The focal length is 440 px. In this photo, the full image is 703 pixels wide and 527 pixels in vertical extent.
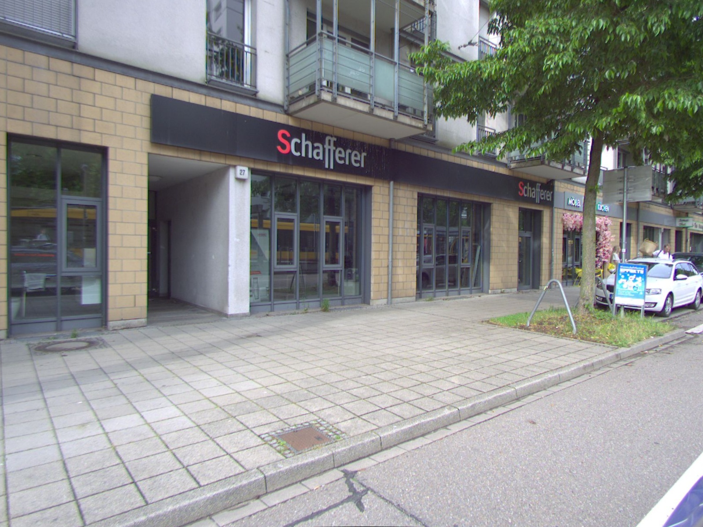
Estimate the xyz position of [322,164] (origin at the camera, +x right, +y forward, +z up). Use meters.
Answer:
(-0.65, 9.82, 2.15)

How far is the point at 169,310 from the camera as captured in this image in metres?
9.70

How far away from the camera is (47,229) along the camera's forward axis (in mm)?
7252

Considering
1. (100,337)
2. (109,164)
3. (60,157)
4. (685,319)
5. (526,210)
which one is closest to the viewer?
(100,337)

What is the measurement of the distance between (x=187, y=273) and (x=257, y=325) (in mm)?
3626

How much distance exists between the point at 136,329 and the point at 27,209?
408 centimetres

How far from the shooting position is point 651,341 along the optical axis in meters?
7.36

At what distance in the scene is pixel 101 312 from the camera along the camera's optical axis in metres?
7.73

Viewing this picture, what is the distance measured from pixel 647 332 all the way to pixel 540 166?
27.0ft

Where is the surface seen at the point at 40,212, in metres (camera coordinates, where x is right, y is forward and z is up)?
(-6.52, 9.41, 1.04)

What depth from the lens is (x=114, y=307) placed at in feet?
24.7

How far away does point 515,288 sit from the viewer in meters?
15.2

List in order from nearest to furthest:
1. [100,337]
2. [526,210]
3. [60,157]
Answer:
[100,337]
[60,157]
[526,210]

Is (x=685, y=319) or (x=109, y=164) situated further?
(x=685, y=319)

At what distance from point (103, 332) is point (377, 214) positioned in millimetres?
6496

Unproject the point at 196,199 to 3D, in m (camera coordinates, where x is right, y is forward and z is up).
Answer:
(-3.58, 10.25, 1.43)

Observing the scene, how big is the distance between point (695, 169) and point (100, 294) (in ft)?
76.5

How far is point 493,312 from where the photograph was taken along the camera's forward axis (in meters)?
10.3

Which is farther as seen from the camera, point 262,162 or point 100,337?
point 262,162

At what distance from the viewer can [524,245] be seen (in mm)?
17908

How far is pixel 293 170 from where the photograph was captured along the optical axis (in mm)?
9564

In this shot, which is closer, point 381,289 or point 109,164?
point 109,164

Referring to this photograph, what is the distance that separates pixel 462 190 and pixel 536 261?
18.5 feet
